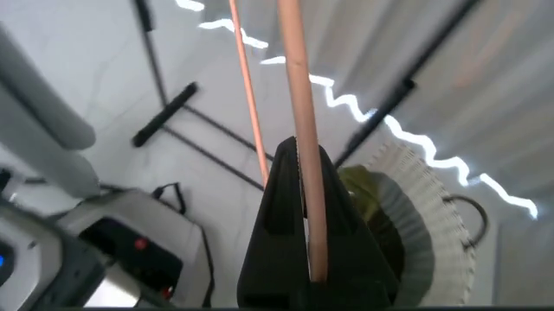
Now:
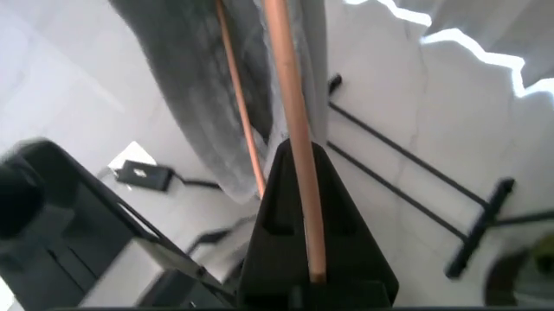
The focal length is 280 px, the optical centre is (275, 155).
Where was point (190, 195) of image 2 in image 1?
[32, 192]
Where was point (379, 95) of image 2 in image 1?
[229, 101]
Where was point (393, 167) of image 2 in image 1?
[239, 158]
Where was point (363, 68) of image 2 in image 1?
[217, 79]
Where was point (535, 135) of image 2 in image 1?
[340, 132]
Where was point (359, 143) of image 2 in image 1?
[211, 139]
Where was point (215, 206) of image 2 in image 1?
[62, 202]
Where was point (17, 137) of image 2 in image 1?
out of view
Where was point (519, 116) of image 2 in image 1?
[331, 119]
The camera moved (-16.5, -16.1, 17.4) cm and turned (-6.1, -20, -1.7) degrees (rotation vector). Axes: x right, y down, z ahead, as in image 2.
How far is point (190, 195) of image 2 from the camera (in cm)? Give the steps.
Match in image 1: (32, 192)
Lens distortion: too large to triangulate
Depth by eye ≈ 108.4 cm
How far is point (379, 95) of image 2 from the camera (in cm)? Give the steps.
Match in image 1: (229, 101)
Lens distortion: small
With the camera's turn undone = (229, 101) rotated by (6.1, 20, 1.7) degrees = (330, 69)
Shift in x = 330 - 379 = -49 px
Pixels from centre = 330 - 275 = 55 px
Depth = (focal length * move right - pixels from centre * move ahead) / shift = (280 * (-16.5) - 55 * 17.4) / (-49) = (-4620 - 957) / (-49) = -5577 / (-49) = 113.8 cm
